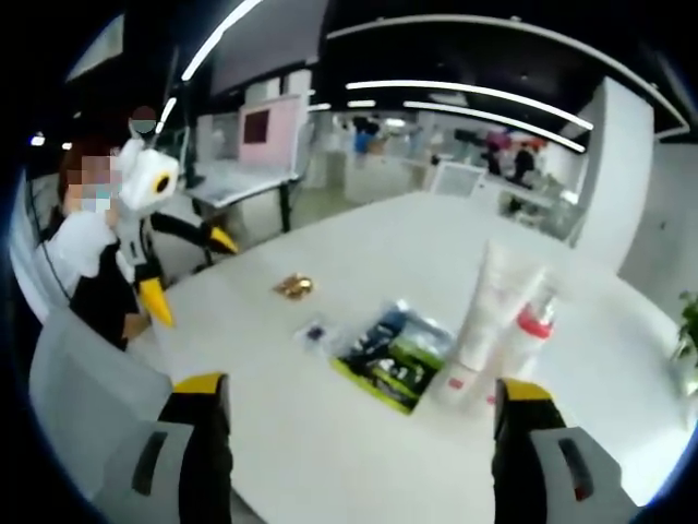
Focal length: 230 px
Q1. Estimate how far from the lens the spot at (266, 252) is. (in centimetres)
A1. Approximately 49.6 cm.

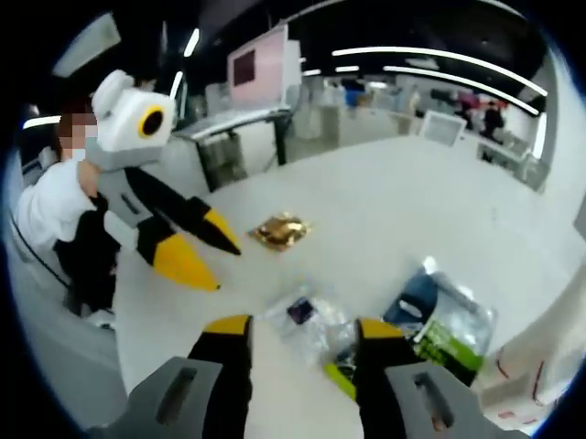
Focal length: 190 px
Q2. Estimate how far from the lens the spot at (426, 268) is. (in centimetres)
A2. Approximately 18.1 cm.

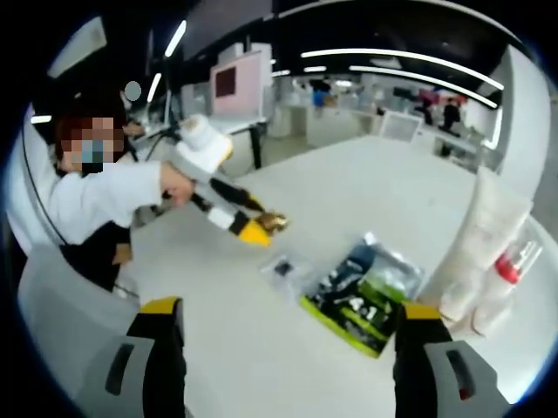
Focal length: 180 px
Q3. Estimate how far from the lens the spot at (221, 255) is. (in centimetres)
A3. Approximately 27.1 cm.

